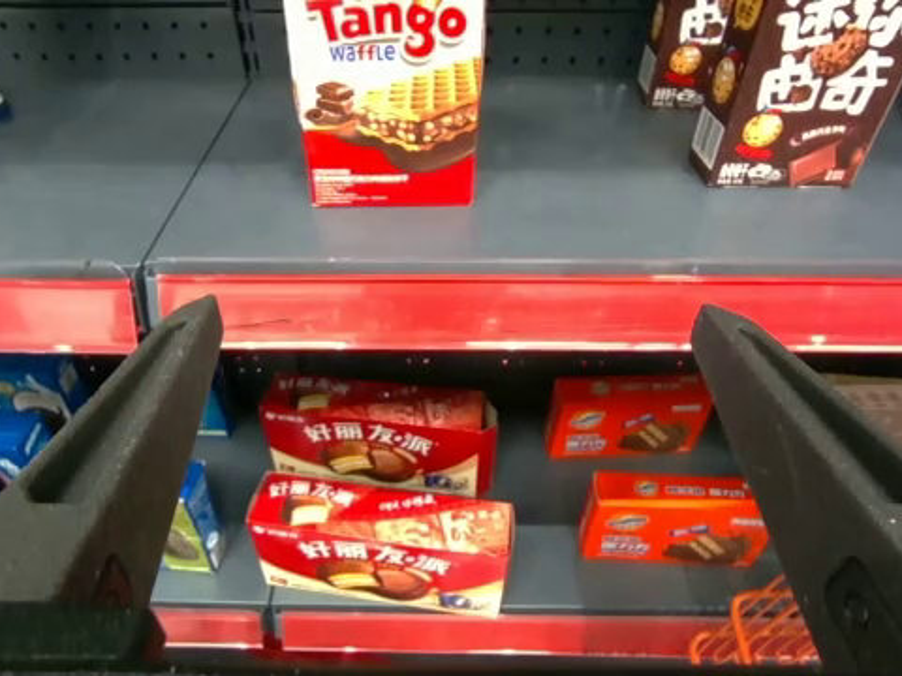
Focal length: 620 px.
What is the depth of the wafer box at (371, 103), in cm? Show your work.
Physical size ≈ 9.8 cm
Endpoints: (295, 103), (480, 103)
Size in the image = 480 - 295 = 185 px
Distance = focal length * physical size / size in the image = 620 * 9.8 / 185 = 32.8 cm
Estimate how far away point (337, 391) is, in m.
0.65
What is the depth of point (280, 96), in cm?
49.6
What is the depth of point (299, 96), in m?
0.32
